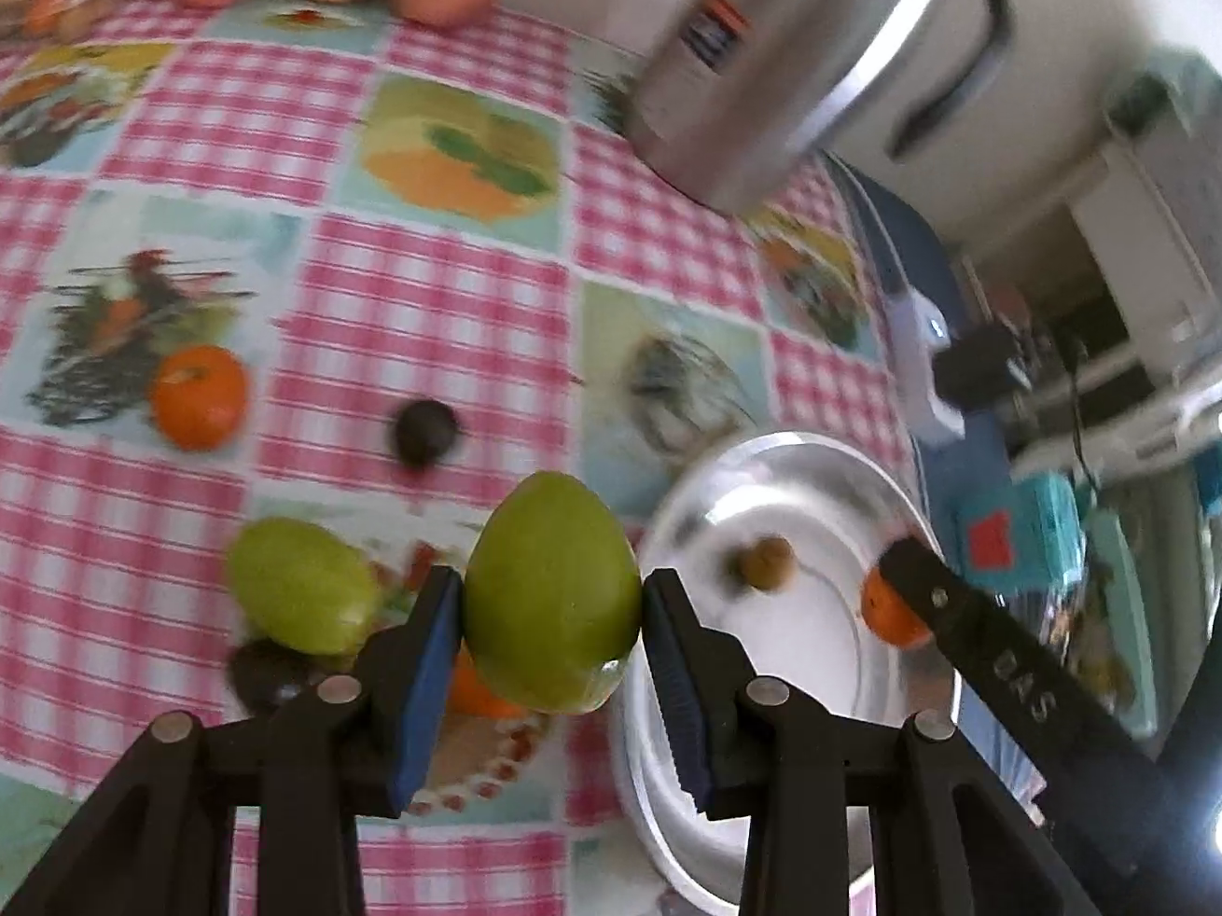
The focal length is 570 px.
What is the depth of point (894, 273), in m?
0.421
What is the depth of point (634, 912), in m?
0.173
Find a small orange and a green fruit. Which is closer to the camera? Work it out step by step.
Small orange: at (201, 391), depth ~ 16.2 cm
Green fruit: at (553, 575), depth ~ 10.2 cm
Depths: 10.2 < 16.2
Closer: green fruit
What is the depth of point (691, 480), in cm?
21.6
